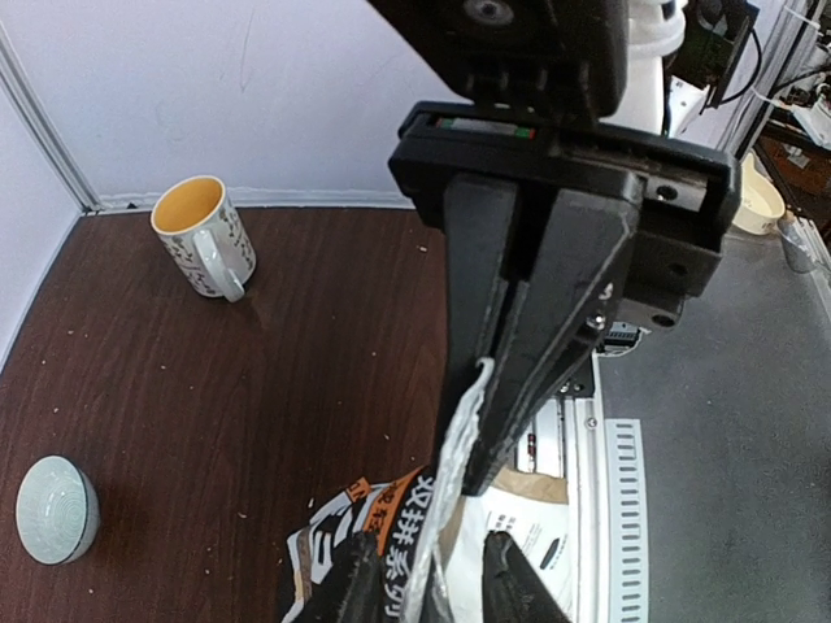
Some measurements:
TCP aim correction toward the mug (m):
0.23 left; 0.00 up
depth reading for the mug (m):
0.38
